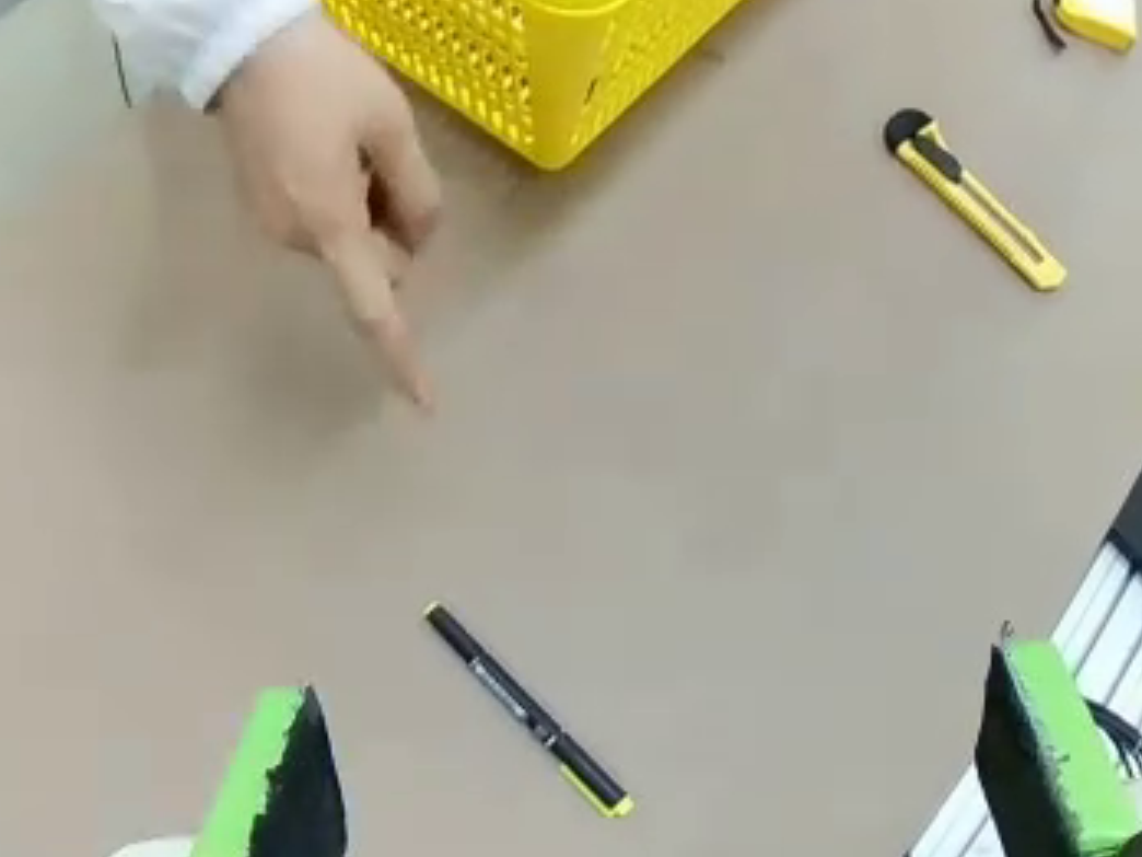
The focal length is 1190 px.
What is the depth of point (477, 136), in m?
0.687
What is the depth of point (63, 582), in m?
0.549
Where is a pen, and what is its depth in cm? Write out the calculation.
Location: (526, 714)
Opposite edges: (428, 612), (623, 813)
Apparent size = √((623 - 428)² + (813 - 612)²) = 280 px
Real size ≈ 13.1 cm
Distance from the camera = focal length · real size / apparent size = 1190 · 13.1 / 280 = 55.7 cm
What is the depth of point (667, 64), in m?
0.694
